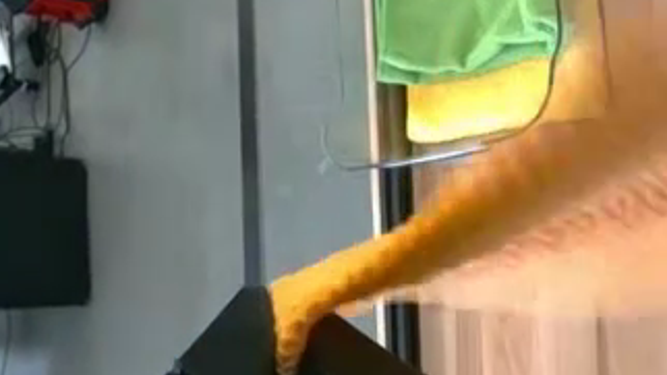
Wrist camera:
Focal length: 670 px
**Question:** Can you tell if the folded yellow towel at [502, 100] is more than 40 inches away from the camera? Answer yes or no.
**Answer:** no

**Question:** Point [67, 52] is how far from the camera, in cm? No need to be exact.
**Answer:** about 283 centimetres

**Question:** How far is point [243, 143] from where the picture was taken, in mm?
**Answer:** about 2001 millimetres

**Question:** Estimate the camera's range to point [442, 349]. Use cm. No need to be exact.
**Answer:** about 54 centimetres

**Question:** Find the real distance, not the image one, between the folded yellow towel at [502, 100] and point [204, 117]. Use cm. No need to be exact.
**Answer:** about 174 centimetres

